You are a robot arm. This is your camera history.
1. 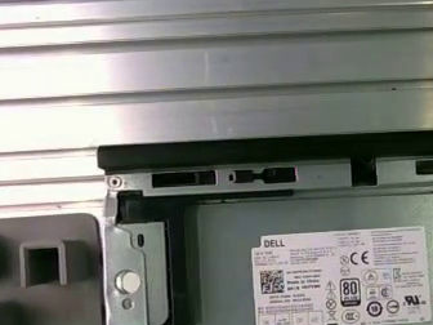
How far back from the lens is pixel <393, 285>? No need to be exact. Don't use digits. two hundred fourteen millimetres
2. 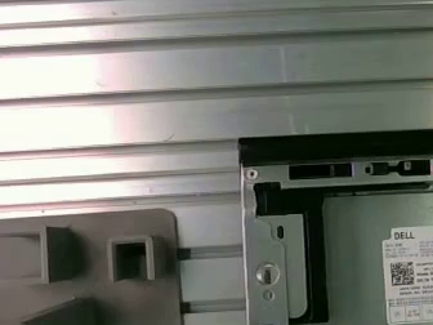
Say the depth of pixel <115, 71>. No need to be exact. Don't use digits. four hundred two millimetres
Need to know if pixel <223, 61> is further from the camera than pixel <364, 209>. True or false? true
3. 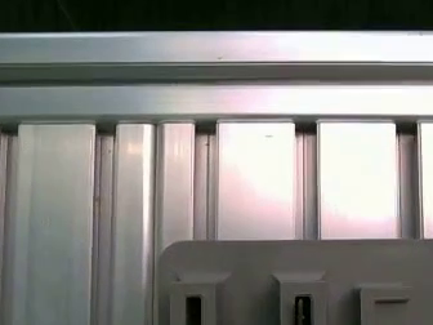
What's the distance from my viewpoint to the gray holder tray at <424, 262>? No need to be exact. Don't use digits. one hundred eighty-one millimetres
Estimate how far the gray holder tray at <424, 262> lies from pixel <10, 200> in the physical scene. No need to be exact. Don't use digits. one hundred fifty-nine millimetres
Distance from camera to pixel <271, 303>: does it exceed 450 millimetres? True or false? false
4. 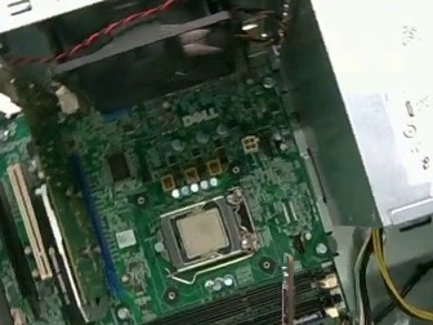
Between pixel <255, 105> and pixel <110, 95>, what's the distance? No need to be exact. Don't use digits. one hundred twenty-three millimetres
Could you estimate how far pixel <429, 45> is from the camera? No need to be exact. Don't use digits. two hundred forty-seven millimetres
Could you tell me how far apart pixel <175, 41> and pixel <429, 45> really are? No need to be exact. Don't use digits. one hundred twenty-seven millimetres
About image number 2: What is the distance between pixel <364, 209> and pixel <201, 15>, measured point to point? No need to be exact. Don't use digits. two hundred thirty-eight millimetres
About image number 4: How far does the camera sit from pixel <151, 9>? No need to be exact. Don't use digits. two hundred fifty-one millimetres
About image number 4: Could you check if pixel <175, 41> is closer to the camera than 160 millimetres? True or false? false
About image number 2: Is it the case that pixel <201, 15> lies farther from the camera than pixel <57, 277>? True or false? true
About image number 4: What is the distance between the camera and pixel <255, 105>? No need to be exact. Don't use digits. three hundred ninety-two millimetres
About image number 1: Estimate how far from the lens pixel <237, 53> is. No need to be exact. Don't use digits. three hundred ninety-eight millimetres
